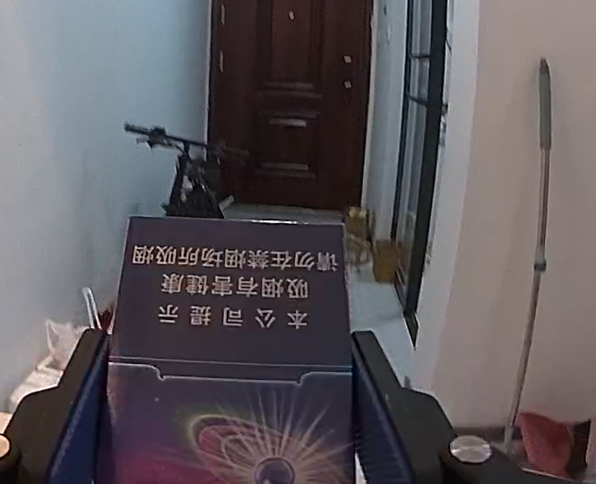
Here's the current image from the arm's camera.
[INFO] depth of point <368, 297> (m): 2.9
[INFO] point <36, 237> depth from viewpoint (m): 1.6
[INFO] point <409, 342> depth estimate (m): 2.4
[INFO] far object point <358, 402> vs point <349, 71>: point <349, 71>
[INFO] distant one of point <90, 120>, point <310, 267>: point <90, 120>
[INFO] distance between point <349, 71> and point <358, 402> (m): 4.1
